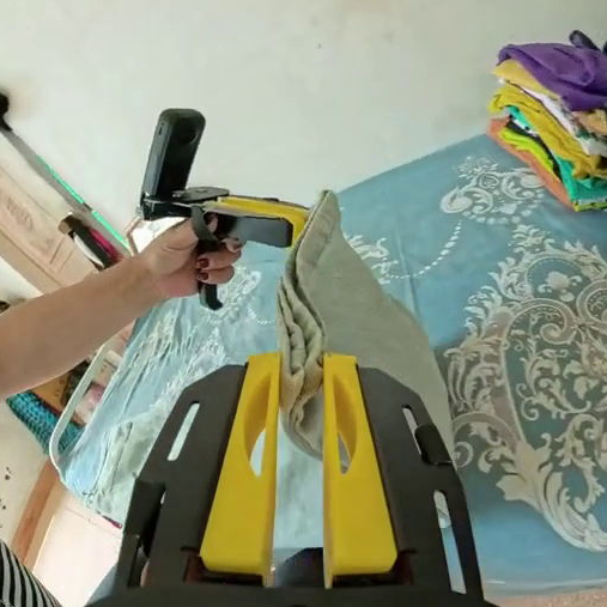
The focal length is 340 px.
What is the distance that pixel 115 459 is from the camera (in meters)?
0.694

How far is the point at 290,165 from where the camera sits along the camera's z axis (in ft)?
3.453

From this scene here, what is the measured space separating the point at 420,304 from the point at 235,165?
0.835 meters

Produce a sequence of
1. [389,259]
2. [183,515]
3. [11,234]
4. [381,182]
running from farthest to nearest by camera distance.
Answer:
[11,234], [381,182], [389,259], [183,515]

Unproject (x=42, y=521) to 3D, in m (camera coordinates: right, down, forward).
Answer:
(-2.340, 1.810, 1.986)

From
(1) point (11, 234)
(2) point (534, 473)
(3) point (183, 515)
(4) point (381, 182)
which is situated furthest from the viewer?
(1) point (11, 234)

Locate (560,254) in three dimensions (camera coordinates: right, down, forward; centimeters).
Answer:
(39.5, -9.2, 43.7)

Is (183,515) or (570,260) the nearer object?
(183,515)

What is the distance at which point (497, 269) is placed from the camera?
492 millimetres

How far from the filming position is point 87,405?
1.998 meters

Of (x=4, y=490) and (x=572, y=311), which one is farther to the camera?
(x=4, y=490)

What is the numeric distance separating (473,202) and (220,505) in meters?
0.739

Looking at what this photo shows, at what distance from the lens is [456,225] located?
63.0 centimetres

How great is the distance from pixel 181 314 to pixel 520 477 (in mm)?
1123

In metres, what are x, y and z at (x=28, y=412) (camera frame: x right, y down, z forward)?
(-2.193, 0.763, 2.022)

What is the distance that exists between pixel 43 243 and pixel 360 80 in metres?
1.855

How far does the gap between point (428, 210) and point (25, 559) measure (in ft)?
12.129

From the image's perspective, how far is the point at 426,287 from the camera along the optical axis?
22.13 inches

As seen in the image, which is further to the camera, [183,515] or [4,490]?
[4,490]

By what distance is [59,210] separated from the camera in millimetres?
1386

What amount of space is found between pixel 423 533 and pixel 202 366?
83.4 cm

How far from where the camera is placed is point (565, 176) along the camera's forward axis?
0.425 meters

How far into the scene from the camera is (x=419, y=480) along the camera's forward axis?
0.225 feet
